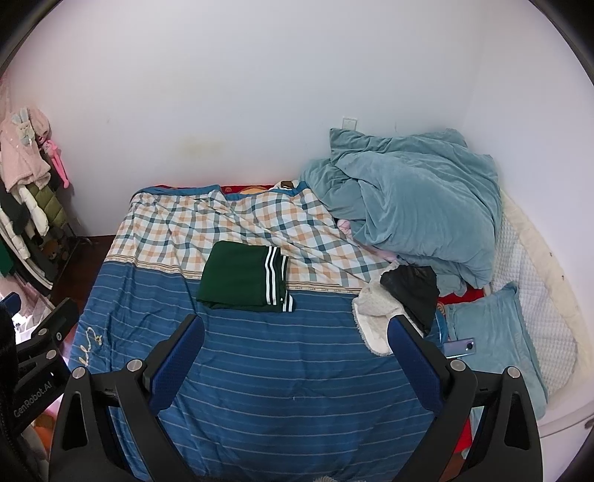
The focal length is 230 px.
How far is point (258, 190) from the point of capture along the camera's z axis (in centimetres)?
133.9

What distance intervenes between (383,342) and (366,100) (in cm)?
122.6

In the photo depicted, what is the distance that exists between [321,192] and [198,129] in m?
0.73

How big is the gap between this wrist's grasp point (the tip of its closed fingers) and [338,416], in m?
0.79

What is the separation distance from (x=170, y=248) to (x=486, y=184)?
6.401 feet

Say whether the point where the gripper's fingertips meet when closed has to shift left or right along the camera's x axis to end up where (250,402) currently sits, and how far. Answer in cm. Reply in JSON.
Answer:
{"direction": "left", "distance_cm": 17.3}

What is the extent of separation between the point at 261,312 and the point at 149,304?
1.796 feet

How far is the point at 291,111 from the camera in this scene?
101.8 cm

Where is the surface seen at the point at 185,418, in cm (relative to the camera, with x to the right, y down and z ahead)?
(-41.6, 62.2, 59.1)

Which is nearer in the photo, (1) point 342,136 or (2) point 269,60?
(2) point 269,60

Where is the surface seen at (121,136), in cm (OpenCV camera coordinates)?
(-98.3, -63.1, 86.5)

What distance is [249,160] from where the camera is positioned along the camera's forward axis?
1.19 meters

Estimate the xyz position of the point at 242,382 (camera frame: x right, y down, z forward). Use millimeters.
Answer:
(-207, 496, 728)

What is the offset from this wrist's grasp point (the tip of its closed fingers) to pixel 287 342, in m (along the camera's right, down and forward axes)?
(-0.043, 0.335, 0.728)

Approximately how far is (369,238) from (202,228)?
0.89m

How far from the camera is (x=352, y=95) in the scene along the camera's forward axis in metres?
0.98

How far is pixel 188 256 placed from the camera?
3.560ft

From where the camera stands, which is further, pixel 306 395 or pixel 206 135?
pixel 206 135

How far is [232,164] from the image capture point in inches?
46.84

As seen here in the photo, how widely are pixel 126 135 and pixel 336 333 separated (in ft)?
4.86

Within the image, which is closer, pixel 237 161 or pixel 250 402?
pixel 250 402

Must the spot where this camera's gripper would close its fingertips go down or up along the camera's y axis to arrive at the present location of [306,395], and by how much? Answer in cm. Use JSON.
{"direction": "down", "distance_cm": 50.0}

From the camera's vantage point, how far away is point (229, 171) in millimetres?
1219

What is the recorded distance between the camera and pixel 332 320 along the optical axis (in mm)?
939

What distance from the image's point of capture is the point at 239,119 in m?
1.00
